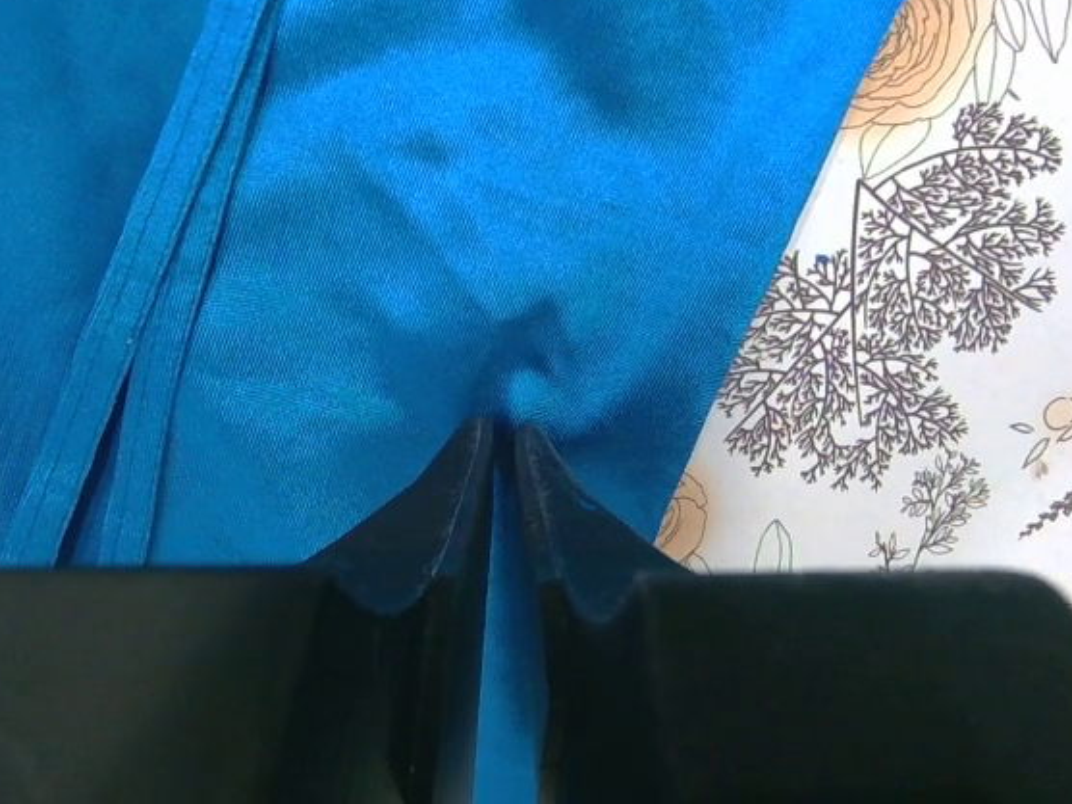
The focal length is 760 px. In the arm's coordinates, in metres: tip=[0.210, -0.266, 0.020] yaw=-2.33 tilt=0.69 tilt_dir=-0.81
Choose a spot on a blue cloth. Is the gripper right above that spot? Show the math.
Blue cloth: at (492, 139)
Where the gripper would land: (502, 439)
Error right in the picture ~ -0.003 m
Error up in the picture ~ 0.057 m
Picture right, in the arm's axes = (cos(yaw), sin(yaw)) = (cos(-2.33), sin(-2.33)) = (-0.688, -0.725)
Picture up, in the arm's axes = (-sin(yaw), cos(yaw)) = (0.725, -0.688)
Move = error right * picture right + error up * picture up = -0.003 * (-0.688, -0.725) + 0.057 * (0.725, -0.688) = (0.043, -0.037) m
New position = tip + move = (0.210, -0.266) + (0.043, -0.037) = (0.253, -0.303) m
Length of the move = sqrt(0.043**2 + (-0.037)**2) = 0.057 m
Lined up (within 0.02 m)? 0.057 >= 0.02, so no
